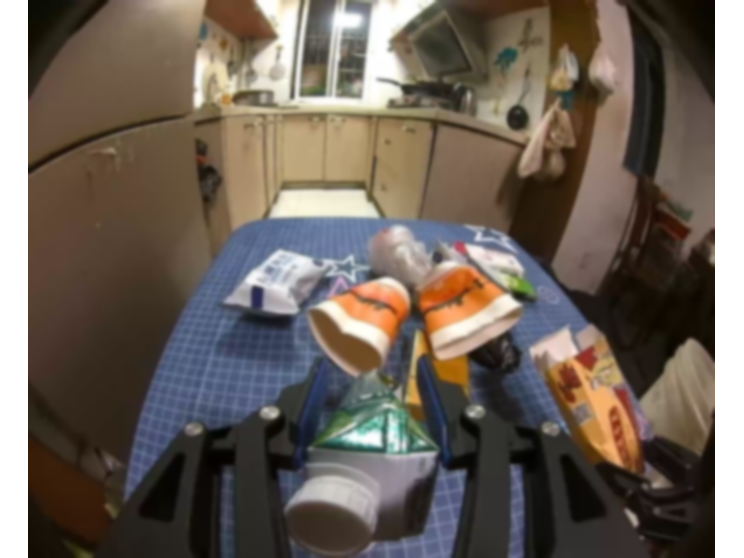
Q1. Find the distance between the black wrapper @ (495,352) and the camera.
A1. Maybe 23.5 cm.

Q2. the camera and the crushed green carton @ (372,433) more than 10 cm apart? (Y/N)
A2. N.

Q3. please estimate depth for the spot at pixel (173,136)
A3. 33.7 cm, roughly.

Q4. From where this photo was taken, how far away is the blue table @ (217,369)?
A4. I'd say 21.3 cm.

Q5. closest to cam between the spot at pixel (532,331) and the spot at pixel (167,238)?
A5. The spot at pixel (532,331) sits closer.

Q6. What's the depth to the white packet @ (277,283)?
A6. Around 26.4 cm.

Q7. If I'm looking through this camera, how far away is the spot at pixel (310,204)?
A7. Close to 200.1 cm.

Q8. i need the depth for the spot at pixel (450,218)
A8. Maybe 110.7 cm.

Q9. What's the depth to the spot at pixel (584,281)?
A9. 112.9 cm or so.

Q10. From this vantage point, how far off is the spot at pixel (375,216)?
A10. Maybe 190.6 cm.

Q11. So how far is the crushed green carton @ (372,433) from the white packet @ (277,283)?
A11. ~21.6 cm

